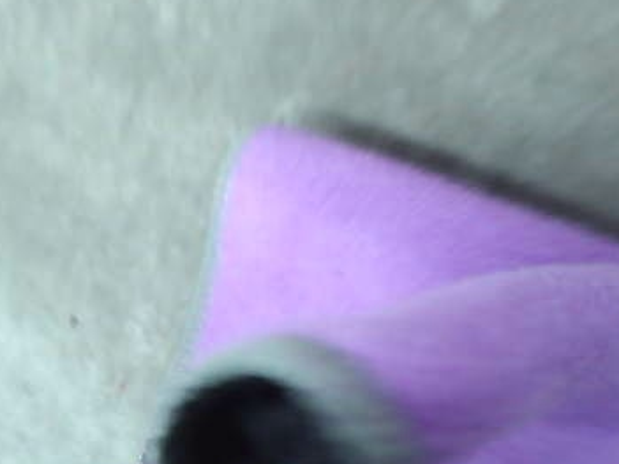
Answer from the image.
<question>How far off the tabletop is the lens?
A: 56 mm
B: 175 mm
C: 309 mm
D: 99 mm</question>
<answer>B: 175 mm</answer>
